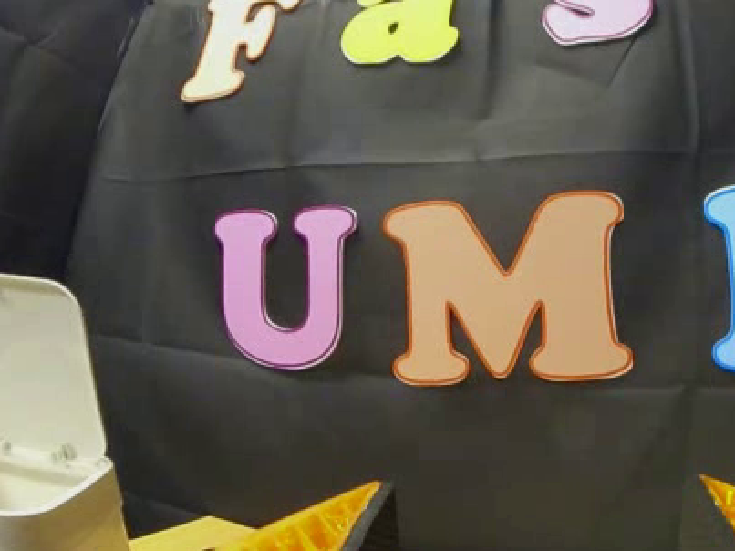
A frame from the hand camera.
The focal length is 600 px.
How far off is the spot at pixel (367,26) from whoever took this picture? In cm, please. About 105.5 cm
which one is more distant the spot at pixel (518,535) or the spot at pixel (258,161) The spot at pixel (258,161)
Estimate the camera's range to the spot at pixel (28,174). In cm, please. About 119.8 cm
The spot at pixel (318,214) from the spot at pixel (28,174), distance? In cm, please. About 74.9 cm
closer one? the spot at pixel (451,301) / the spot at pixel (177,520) The spot at pixel (451,301)
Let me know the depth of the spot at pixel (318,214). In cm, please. About 100.0 cm
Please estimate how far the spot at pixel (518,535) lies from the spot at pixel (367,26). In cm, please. About 102.2 cm
